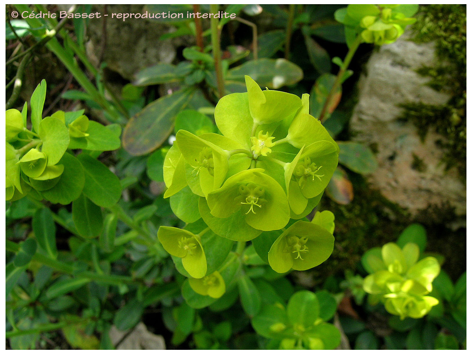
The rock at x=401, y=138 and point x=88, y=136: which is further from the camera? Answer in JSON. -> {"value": "rock at x=401, y=138"}
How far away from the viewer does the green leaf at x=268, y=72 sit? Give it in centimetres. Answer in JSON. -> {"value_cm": 18.5}
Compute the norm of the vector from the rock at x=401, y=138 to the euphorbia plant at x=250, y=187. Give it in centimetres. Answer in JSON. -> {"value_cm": 11.6}
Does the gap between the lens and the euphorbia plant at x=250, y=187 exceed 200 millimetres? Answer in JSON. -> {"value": false}
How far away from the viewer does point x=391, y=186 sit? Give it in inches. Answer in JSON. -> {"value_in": 7.9}
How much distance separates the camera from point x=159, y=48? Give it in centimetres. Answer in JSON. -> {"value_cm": 20.9}
